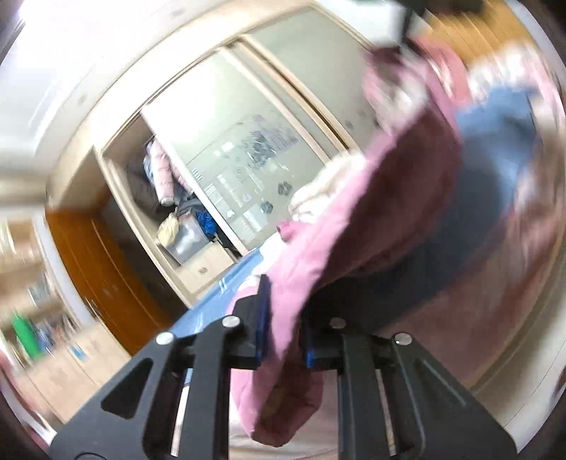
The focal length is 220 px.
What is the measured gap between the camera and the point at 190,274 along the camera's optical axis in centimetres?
145.0

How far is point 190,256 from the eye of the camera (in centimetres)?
146.5

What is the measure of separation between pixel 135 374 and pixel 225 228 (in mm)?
1355

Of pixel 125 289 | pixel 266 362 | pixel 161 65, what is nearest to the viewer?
pixel 266 362

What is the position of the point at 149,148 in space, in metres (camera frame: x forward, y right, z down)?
(1.476, -1.116, -0.638)

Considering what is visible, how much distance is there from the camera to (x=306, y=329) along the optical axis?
0.243 ft

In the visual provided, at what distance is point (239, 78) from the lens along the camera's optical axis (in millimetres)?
1289

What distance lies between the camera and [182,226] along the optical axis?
4.696 feet

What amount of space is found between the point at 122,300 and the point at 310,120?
226.3cm

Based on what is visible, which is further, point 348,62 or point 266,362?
point 348,62

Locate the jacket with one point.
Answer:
[371, 212]

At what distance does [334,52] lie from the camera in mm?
1274

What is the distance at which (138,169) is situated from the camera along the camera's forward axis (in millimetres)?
1503

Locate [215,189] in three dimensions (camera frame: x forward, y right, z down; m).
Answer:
(1.348, -0.439, -0.232)

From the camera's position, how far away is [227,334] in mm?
67

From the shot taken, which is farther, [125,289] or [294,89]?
[125,289]

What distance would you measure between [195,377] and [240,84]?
1.650m

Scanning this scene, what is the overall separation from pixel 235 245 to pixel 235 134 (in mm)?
727
